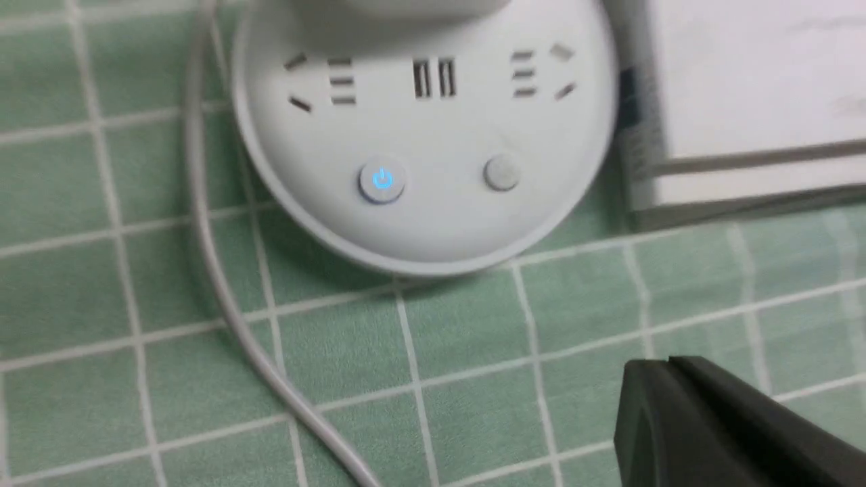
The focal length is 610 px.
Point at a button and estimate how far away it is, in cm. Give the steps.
Pixel: (383, 174)
Endpoints: (359, 181), (405, 181)
Apparent size = 405 - 359 = 46 px
Physical size ≈ 1.5 cm
Distance from the camera = focal length · physical size / apparent size = 610 · 1.5 / 46 = 19.9 cm
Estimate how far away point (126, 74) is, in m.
0.229
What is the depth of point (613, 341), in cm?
24.9
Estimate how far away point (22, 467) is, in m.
0.216
